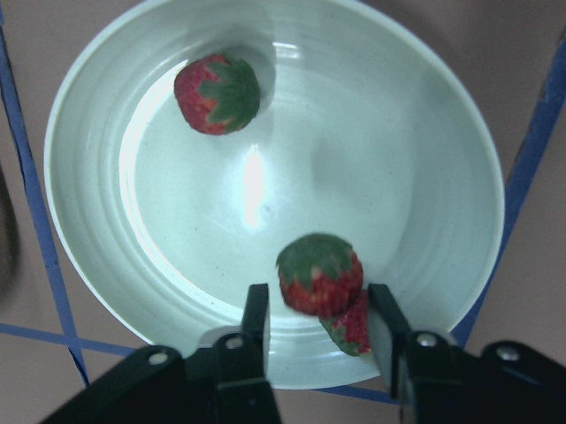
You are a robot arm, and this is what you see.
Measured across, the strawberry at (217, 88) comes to 3.1 cm.
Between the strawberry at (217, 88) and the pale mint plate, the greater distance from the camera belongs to the pale mint plate.
